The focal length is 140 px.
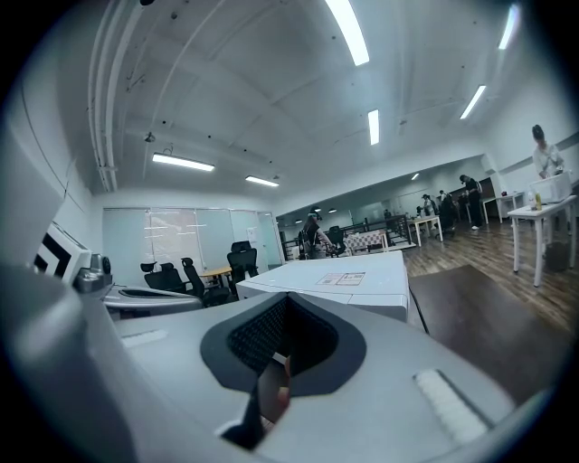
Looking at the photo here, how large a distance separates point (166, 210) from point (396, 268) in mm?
3914

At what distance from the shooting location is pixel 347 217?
5.51 metres

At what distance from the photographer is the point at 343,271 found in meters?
0.32

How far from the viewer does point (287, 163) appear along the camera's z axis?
14.695 ft

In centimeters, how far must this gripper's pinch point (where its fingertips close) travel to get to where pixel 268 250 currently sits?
495.7

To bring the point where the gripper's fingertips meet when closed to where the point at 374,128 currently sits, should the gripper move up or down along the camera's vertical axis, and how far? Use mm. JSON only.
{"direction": "up", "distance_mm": 1981}

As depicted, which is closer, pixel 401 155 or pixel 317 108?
pixel 317 108

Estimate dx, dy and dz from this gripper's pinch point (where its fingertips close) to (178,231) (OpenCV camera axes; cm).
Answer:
(-261.8, 6.9, 260.9)

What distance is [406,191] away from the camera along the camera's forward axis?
4.38 meters

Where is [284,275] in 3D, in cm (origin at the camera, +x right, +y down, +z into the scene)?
(-1.7, 15.0, 41.0)

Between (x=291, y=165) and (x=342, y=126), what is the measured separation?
2.21 meters

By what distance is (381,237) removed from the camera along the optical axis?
9.348ft

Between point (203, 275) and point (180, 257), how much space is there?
87.4cm

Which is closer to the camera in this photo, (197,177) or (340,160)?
(197,177)

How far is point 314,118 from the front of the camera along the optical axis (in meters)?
2.70

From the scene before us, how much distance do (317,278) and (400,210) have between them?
240.01 inches

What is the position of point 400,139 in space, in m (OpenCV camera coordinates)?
(3.413, -2.698, 3.118)

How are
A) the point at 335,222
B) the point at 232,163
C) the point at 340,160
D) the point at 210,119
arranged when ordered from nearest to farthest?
the point at 210,119 < the point at 232,163 < the point at 340,160 < the point at 335,222

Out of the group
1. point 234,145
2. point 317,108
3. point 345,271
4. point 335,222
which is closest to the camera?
point 345,271

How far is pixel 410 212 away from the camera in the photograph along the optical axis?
170.65 inches

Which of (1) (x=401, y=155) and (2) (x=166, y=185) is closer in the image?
(2) (x=166, y=185)

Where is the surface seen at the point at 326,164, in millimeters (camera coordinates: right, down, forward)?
(1267, -2198, 4469)

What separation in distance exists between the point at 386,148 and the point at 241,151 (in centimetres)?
438.5

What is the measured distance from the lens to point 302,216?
5806 mm

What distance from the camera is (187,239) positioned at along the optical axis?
2.86 m

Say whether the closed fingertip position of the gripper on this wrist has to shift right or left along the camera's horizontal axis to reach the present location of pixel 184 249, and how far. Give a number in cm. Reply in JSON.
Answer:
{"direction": "left", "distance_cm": 248.2}

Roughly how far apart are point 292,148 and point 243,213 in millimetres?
2585
